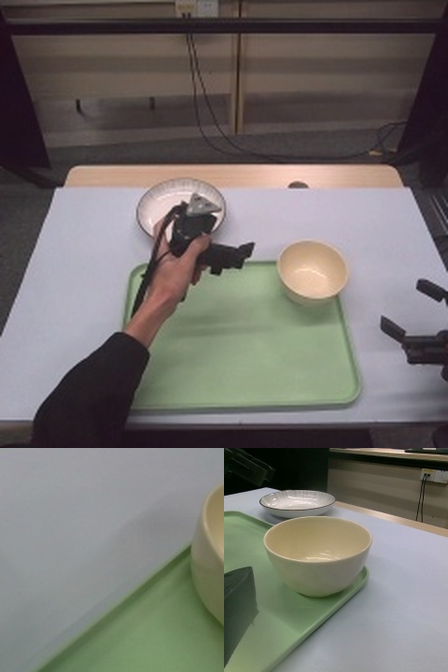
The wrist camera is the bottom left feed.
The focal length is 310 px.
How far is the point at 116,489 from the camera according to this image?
0.295 m

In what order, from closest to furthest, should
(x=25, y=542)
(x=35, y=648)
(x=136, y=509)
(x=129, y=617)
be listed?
1. (x=35, y=648)
2. (x=129, y=617)
3. (x=25, y=542)
4. (x=136, y=509)

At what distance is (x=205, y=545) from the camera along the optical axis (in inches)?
7.29

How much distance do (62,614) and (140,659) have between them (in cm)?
5.6

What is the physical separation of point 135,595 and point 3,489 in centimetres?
14.8

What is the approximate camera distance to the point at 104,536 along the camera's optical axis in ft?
0.840

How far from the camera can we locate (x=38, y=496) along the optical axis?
26.8cm

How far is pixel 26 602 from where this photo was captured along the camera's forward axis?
206mm

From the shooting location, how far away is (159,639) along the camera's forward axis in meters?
0.207

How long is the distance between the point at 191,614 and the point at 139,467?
168mm

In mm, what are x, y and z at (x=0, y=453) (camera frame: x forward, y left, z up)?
(294, 110, 105)

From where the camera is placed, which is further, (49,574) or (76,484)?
(76,484)

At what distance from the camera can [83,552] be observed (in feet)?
0.791

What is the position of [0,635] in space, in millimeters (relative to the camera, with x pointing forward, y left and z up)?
(189, 69, -46)

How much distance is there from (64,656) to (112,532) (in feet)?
0.379

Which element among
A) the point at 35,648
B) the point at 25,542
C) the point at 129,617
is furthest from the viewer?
the point at 25,542

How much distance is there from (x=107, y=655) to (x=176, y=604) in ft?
0.209

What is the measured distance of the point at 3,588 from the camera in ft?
0.682

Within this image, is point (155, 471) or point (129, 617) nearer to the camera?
point (129, 617)

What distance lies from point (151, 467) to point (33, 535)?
6.04 inches

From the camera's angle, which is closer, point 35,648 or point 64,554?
point 35,648

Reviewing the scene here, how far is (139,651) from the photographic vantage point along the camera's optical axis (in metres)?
0.199

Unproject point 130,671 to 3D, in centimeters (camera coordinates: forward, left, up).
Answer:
(19.0, -1.0, -6.5)
